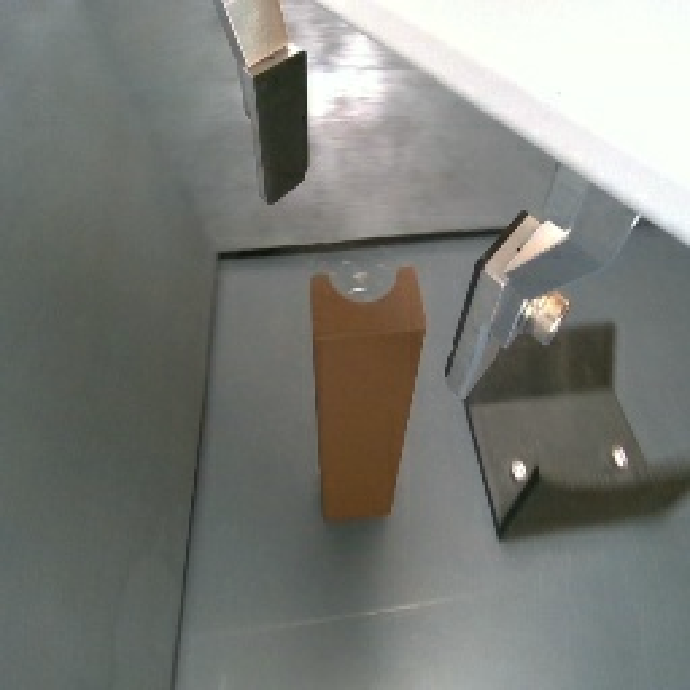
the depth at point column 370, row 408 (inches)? 8.1 inches
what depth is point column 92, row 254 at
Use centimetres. 29.4 centimetres
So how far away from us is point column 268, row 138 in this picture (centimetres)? 13.4 centimetres
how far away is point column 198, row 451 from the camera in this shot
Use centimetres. 31.4 centimetres
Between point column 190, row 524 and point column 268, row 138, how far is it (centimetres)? 22.3 centimetres
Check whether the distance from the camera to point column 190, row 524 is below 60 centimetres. Yes
